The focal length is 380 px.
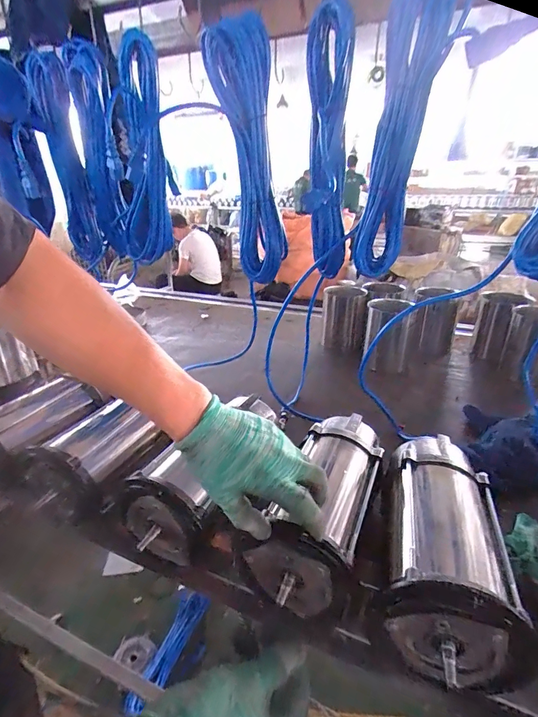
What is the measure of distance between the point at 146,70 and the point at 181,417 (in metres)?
0.62

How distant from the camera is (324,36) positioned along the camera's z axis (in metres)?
0.54

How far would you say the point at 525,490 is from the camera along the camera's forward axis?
1.842 feet

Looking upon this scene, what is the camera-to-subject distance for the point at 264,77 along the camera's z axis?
0.54 metres

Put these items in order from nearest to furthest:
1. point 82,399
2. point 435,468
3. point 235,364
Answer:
point 435,468 → point 82,399 → point 235,364

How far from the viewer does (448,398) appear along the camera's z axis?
893 mm

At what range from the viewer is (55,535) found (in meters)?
1.29

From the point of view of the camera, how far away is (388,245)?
2.097ft

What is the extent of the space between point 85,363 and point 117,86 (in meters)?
0.59

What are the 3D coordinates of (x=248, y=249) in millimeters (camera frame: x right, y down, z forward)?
(-38, -194, 687)

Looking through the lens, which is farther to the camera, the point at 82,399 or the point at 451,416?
the point at 451,416

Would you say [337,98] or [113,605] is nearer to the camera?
[337,98]

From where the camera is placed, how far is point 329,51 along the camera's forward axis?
0.55 m

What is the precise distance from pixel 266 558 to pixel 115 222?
0.73 m

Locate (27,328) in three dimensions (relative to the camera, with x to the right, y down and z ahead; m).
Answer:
(-0.230, -0.029, 0.359)

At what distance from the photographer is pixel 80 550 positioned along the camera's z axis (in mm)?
1299

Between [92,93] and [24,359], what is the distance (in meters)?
0.52

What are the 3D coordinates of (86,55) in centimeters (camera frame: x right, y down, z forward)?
(-32.0, -53.0, 67.3)

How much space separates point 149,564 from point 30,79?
897 millimetres

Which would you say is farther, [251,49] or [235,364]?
[235,364]

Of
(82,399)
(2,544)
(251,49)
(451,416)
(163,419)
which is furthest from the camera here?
(2,544)

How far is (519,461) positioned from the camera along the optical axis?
1.984 feet

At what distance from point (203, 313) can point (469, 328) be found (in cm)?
91.7
